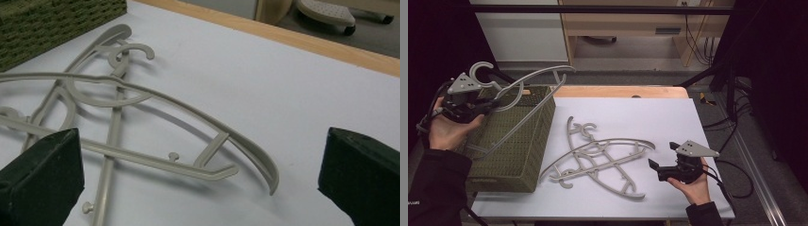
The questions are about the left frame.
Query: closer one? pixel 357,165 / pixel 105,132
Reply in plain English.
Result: Pixel 357,165, it seems.
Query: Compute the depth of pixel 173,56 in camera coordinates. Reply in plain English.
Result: Maybe 40.8 cm.
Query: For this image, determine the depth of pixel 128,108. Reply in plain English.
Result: I'd estimate 31.9 cm.
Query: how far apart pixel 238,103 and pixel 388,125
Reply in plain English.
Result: The distance is about 16.5 cm.
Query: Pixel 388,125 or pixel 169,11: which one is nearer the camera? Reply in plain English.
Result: I'd say pixel 388,125.
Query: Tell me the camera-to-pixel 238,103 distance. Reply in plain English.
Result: Roughly 33.1 cm.
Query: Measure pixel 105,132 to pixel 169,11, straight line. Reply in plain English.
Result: That's roughly 33.1 cm.
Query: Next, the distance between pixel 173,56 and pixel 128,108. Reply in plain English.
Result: 13.0 cm or so.
